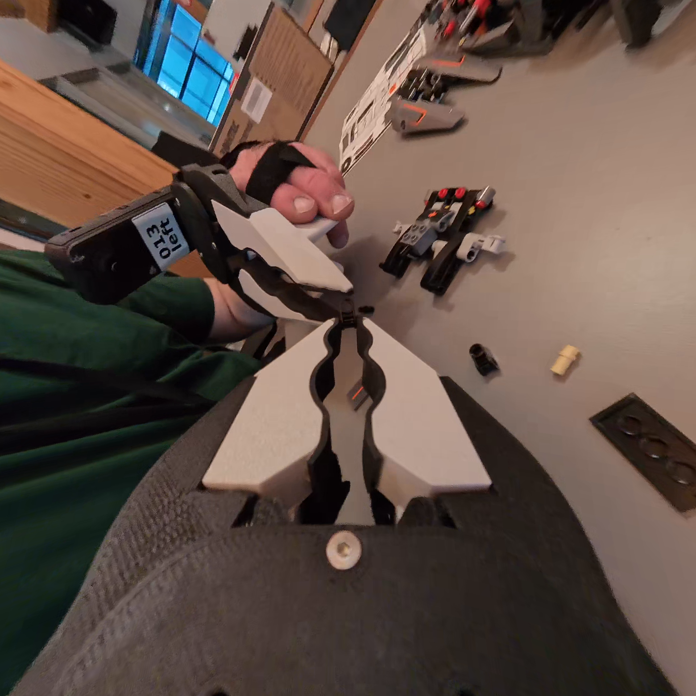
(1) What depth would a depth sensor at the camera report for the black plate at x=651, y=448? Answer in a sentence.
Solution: The black plate at x=651, y=448 lies at roughly 93 mm from the camera.
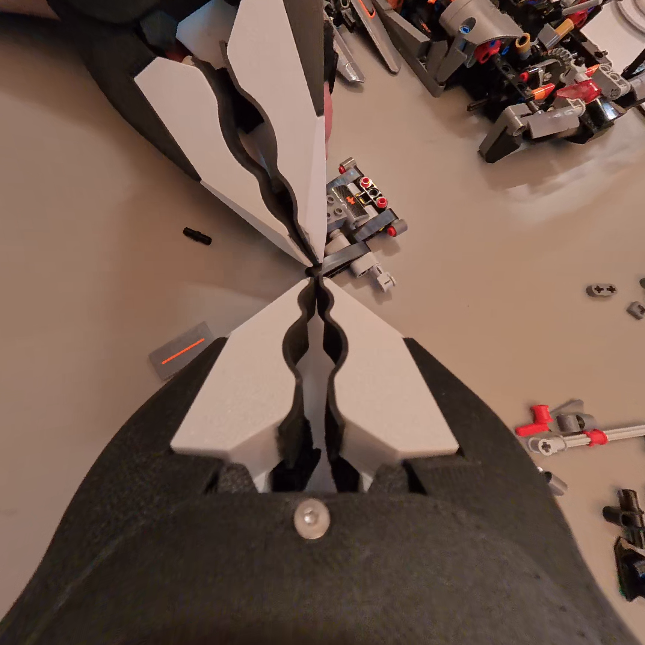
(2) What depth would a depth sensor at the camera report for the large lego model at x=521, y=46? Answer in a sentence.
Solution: The large lego model at x=521, y=46 lies at roughly 186 mm from the camera.
